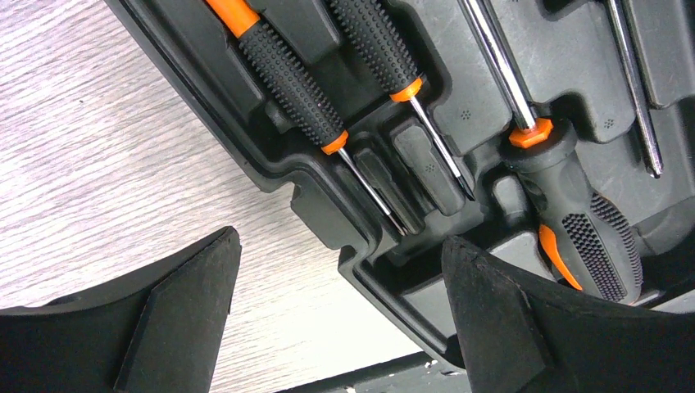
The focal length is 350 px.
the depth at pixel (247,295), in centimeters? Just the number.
18.5
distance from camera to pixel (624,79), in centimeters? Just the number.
11.4
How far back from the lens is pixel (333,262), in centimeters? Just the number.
17.8
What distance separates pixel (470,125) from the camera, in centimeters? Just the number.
11.8
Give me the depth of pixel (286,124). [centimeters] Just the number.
11.9
